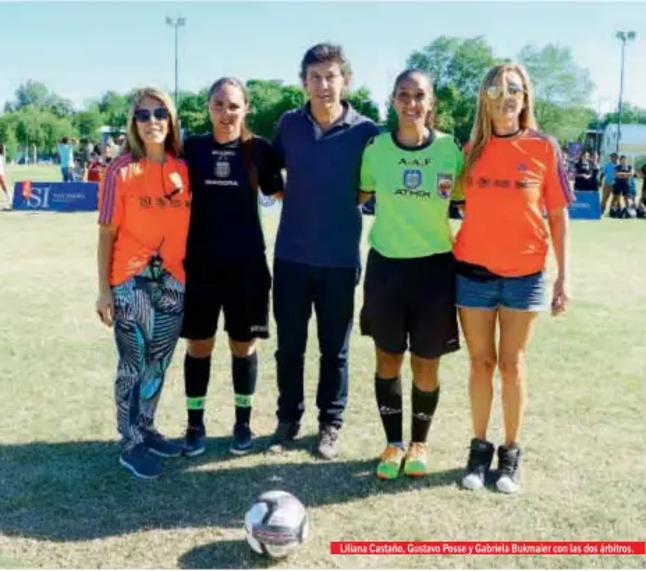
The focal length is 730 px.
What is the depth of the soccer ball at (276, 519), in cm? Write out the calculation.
Endpoints: (276, 490), (276, 558)
True span ≈ 30.0 cm
Span in the image = 558 - 490 = 68 px
Distance = focal length · true span / span in the image = 730 · 30.0 / 68 = 322.1 cm
